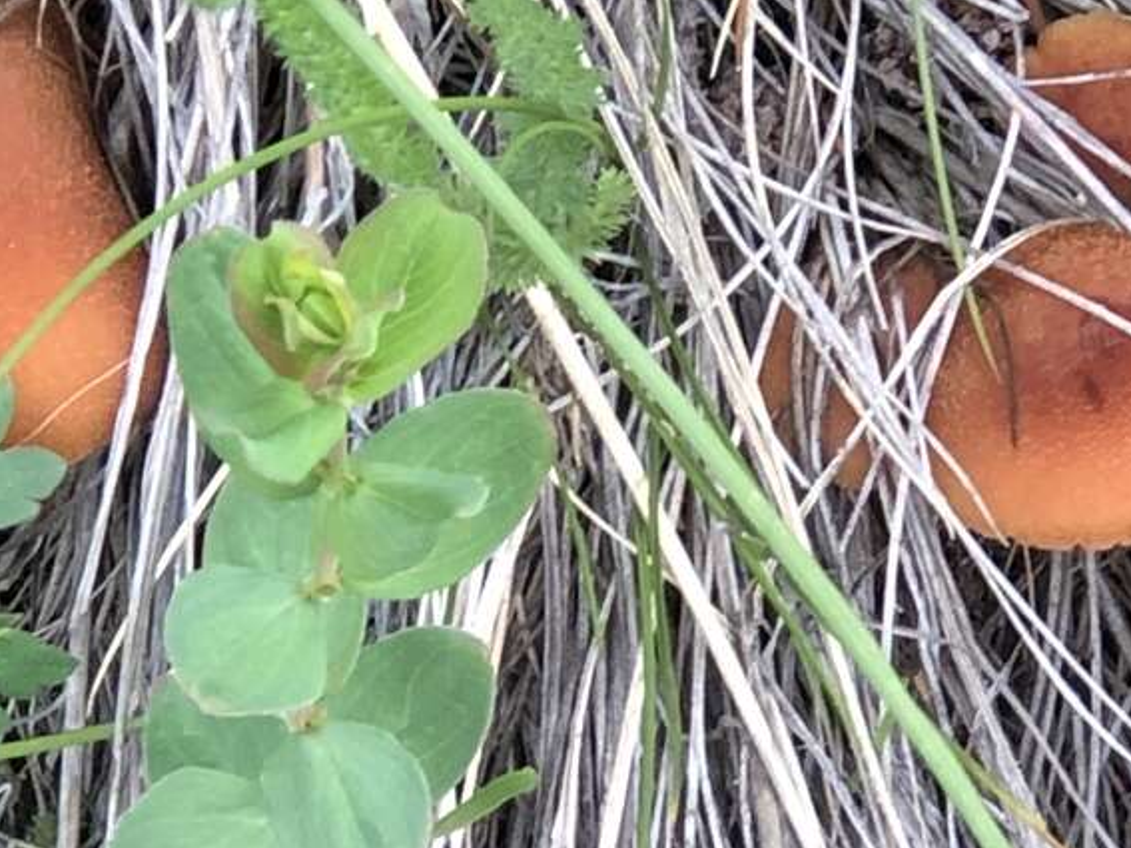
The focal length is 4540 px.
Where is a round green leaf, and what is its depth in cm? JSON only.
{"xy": [240, 370], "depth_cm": 40.1}
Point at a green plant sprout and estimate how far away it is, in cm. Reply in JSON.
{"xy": [344, 541], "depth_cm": 40.8}
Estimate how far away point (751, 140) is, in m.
0.465
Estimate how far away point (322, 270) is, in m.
0.393
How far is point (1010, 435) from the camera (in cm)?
44.7
